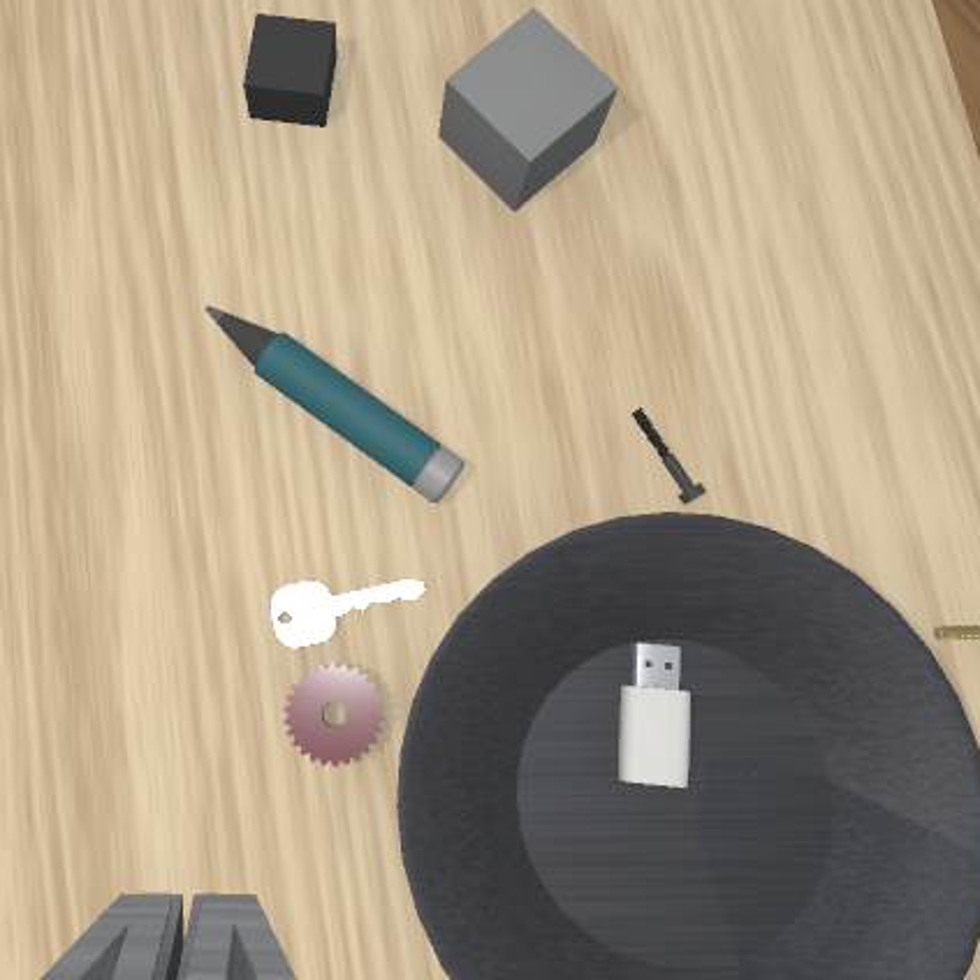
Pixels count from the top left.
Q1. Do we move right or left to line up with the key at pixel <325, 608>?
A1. Right.

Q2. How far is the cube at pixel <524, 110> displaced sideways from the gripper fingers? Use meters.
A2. 0.069 m to the right.

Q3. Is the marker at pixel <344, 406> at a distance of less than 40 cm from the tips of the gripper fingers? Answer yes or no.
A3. Yes.

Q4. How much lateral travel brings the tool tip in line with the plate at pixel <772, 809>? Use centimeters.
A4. 13.4 cm to the right.

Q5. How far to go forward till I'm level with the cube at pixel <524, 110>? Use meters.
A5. 0.262 m.

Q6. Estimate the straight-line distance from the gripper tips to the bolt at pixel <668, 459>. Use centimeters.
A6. 27.3 cm.

